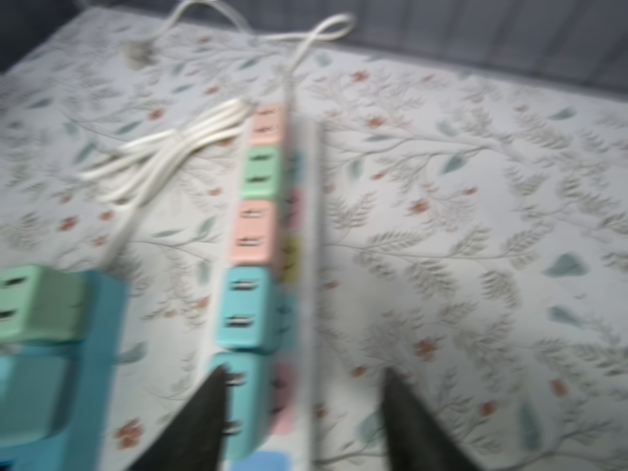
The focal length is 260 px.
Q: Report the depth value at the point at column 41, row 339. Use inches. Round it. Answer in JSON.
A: {"estimate_in": 6}
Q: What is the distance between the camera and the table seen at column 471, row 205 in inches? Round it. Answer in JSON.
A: {"estimate_in": 10}
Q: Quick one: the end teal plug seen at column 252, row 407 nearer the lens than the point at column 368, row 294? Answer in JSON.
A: {"estimate": true}
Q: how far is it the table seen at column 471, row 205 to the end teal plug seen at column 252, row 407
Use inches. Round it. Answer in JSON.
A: {"estimate_in": 9}
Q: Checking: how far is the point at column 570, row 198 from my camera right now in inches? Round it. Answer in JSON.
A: {"estimate_in": 10}
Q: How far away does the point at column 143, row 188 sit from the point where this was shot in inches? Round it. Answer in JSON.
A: {"estimate_in": 10}
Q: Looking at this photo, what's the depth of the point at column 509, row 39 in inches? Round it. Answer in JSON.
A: {"estimate_in": 12}
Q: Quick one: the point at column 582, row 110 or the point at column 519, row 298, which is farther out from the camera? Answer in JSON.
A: {"estimate": "point at column 582, row 110"}
